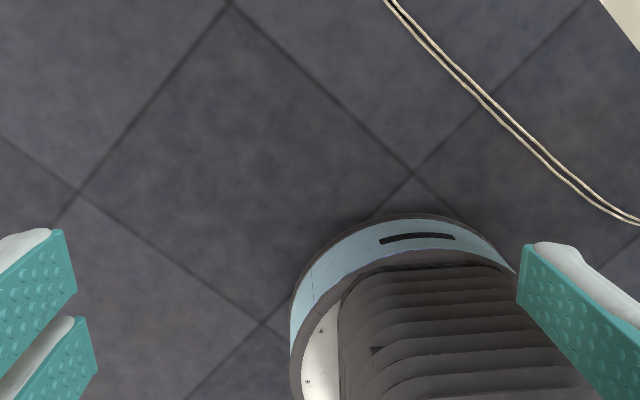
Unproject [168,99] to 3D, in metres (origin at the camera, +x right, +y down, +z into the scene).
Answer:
(-0.296, -0.197, 0.921)

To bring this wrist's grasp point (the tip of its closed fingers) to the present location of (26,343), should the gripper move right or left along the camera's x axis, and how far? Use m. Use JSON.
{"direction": "left", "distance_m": 0.060}

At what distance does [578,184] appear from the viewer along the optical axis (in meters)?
1.04

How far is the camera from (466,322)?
650 mm

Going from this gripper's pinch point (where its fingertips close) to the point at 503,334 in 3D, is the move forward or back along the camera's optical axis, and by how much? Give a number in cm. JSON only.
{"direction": "forward", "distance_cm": 48.9}

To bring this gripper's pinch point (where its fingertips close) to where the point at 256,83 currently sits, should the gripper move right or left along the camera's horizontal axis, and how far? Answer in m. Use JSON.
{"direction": "left", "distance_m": 0.120}

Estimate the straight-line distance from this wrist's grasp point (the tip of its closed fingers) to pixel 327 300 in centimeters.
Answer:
70.8

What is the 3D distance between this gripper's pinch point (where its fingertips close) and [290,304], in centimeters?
90.3

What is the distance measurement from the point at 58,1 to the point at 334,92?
52.8 cm

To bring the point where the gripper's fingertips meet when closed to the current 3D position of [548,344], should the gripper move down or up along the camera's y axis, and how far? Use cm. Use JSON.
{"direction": "down", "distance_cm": 16.5}

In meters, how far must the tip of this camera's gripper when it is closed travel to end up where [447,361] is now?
0.51

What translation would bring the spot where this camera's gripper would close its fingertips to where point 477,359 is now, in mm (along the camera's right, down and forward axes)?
(199, 173, 451)

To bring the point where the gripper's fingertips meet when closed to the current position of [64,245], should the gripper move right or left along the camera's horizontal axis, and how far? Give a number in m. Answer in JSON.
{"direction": "left", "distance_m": 0.060}

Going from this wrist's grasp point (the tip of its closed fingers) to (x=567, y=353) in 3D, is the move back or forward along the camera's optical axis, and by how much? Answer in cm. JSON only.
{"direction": "back", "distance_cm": 1.9}

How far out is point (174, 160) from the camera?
0.96 metres

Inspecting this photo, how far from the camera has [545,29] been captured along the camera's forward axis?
3.010ft

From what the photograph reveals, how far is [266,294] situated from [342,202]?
0.923 feet

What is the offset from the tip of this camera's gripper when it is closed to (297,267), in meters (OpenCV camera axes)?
(-0.047, 0.129, 0.935)

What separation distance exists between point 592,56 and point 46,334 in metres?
1.07

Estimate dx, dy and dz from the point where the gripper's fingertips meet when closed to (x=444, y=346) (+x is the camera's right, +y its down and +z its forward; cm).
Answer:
(16.6, 16.6, 48.0)
